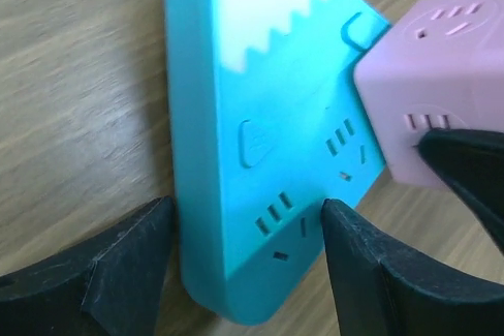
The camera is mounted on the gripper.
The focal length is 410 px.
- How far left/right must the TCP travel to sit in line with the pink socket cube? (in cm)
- 7.2 centimeters to the right.
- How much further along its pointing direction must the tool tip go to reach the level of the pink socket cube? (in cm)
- 1.4 centimeters.
